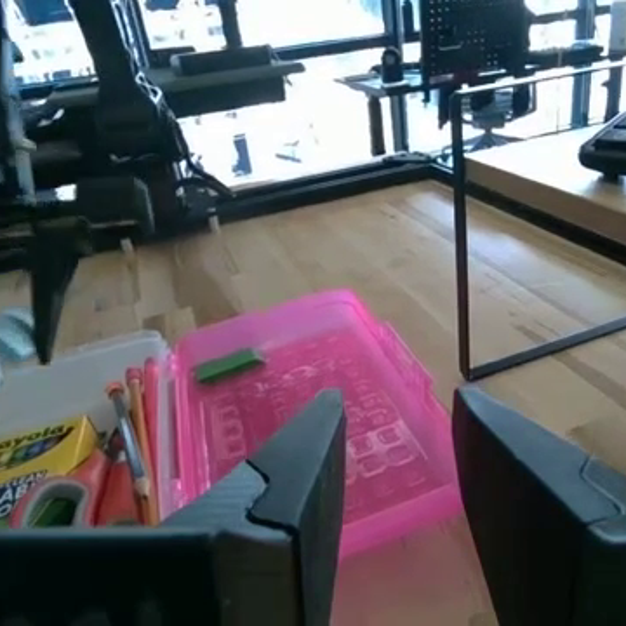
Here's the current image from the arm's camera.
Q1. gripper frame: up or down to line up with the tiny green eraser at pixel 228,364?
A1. down

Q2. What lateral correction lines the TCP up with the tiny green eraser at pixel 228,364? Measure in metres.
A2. left by 0.100 metres

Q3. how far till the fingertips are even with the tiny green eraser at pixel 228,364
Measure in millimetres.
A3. ~268 millimetres

